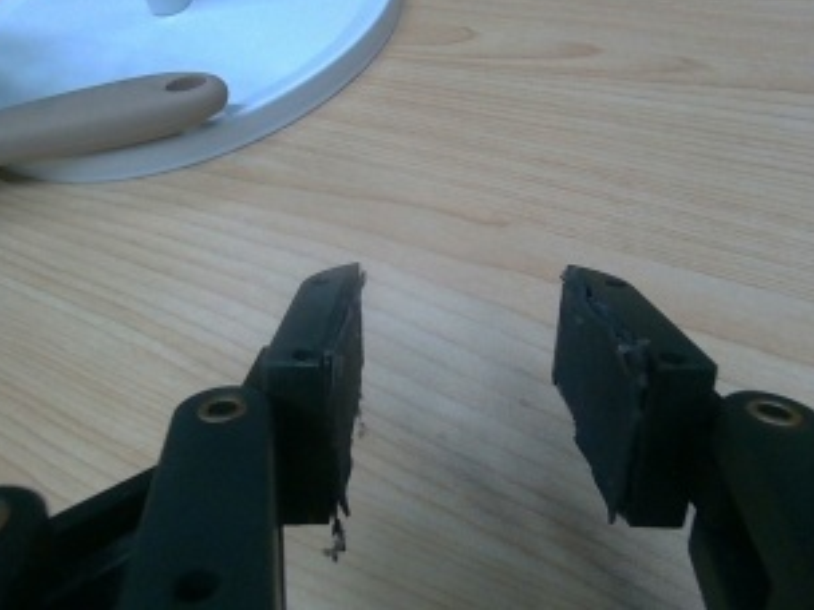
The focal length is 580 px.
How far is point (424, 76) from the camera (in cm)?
22.5
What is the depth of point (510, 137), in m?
0.20
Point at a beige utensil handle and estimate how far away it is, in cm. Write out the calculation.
Location: (129, 111)
Endpoints: (59, 96), (71, 153)
Span in the image = √((71 − 59)² + (153 − 96)²) = 58 px
Actual span ≈ 2.0 cm
Depth = focal length × actual span ÷ span in the image = 580 × 2.0 ÷ 58 = 20.0 cm
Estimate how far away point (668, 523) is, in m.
0.08
